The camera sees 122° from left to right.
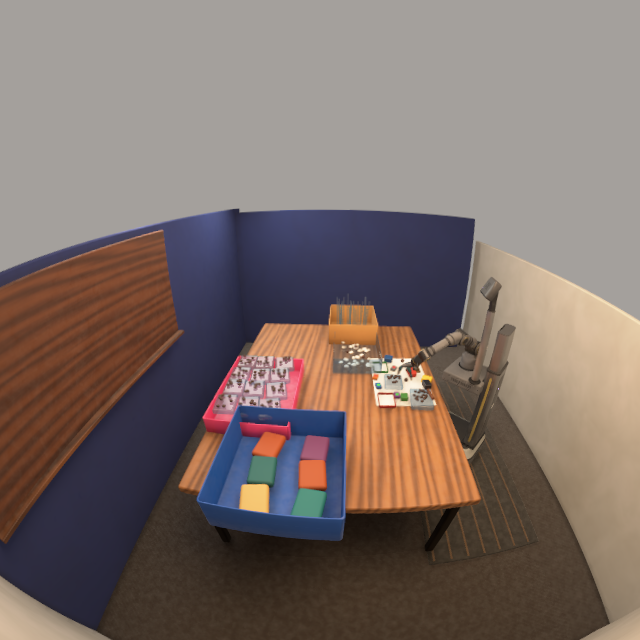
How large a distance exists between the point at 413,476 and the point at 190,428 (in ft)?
6.590

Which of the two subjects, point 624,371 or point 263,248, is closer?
point 624,371

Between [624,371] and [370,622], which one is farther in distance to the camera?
[624,371]

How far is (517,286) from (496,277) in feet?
1.573

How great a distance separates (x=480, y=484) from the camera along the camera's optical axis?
1886 millimetres

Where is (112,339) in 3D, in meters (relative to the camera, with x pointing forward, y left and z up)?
(1.431, 1.178, -0.111)

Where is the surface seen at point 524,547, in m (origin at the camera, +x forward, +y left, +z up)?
(1.300, -1.395, -1.552)

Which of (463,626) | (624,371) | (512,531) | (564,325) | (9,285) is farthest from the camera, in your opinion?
(564,325)

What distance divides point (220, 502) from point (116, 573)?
1.121 meters

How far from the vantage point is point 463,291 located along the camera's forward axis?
367.3 cm

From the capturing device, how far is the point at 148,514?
1.617 m

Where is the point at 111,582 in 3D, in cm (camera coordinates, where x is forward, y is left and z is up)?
(102.3, 128.5, -161.8)

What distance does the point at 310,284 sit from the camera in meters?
3.796

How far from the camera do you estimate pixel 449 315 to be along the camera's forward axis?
382.1cm

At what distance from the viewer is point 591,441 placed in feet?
4.506

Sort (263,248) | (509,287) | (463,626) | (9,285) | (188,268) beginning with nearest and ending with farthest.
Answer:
(9,285), (463,626), (188,268), (509,287), (263,248)

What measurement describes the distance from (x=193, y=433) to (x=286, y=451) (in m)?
1.470

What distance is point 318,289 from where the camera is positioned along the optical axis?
150.21 inches

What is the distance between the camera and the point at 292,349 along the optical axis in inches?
99.84

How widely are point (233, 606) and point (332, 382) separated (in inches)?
64.97

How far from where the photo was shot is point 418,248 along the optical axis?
3.510 meters

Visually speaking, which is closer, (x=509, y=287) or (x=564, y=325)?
(x=564, y=325)

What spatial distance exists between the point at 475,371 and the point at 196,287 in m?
2.396
